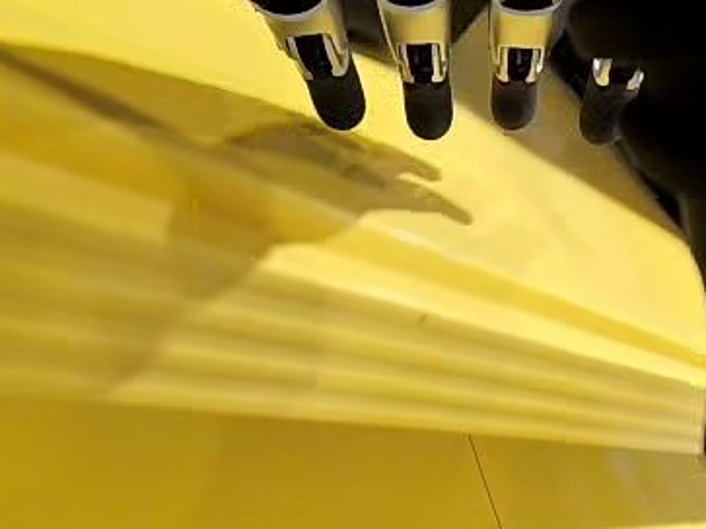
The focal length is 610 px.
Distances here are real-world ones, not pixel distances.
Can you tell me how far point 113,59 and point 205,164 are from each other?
1.27 inches

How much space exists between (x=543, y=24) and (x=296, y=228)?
7.6 cm

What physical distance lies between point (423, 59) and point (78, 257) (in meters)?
0.092

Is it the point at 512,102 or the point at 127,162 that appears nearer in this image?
the point at 127,162

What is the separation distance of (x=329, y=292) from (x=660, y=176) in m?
0.082

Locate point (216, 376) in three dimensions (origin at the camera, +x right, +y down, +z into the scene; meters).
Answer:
(-0.030, 0.025, 0.143)

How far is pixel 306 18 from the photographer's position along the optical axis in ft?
0.439

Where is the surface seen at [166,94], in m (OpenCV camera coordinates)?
(-0.039, -0.037, 0.139)

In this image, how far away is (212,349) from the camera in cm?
13.7

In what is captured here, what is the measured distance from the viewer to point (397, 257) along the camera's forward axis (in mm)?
145

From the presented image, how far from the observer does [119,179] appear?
0.118 m

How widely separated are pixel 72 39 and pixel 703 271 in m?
0.129

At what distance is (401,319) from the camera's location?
142 millimetres

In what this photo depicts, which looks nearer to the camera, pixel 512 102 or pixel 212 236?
pixel 212 236

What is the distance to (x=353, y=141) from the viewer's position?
0.171 m

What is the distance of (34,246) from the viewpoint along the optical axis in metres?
0.112

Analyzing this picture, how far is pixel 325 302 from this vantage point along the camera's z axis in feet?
0.440

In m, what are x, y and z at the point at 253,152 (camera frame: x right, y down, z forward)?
(-0.021, -0.025, 0.140)

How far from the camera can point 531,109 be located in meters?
0.175

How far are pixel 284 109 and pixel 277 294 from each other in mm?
57
